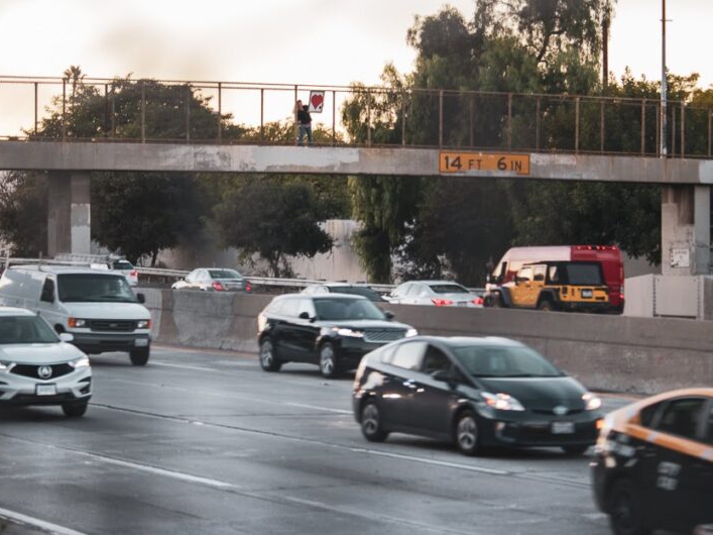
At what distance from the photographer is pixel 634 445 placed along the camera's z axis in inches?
476

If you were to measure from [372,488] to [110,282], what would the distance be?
20920mm

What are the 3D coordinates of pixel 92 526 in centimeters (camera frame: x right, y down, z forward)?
(-229, 225, 1307)

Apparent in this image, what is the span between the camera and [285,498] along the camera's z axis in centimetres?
1492

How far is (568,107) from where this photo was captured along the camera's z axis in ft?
217

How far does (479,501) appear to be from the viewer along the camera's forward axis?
14730mm

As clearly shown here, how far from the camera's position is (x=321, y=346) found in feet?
106

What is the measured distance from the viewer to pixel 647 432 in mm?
11998

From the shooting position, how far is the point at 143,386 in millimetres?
29214

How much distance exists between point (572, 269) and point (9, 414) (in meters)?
27.5

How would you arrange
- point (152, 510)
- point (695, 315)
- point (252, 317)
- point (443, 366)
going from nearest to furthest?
point (152, 510)
point (443, 366)
point (252, 317)
point (695, 315)

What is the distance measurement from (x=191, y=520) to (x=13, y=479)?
3404 millimetres

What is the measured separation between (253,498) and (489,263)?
193ft

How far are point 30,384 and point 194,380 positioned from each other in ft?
28.1

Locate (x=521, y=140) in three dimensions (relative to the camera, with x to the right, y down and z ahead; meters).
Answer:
(6.86, -5.25, 62.60)

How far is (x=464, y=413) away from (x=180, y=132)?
62.4 meters

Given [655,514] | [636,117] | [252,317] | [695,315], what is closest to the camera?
[655,514]

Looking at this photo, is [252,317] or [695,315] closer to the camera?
[252,317]

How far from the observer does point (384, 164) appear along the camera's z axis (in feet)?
160

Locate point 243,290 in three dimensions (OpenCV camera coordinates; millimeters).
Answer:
(-5292, 1063, 70580)

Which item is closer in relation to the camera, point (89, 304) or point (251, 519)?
point (251, 519)

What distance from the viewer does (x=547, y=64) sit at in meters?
70.0

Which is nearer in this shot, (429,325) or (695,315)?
(429,325)
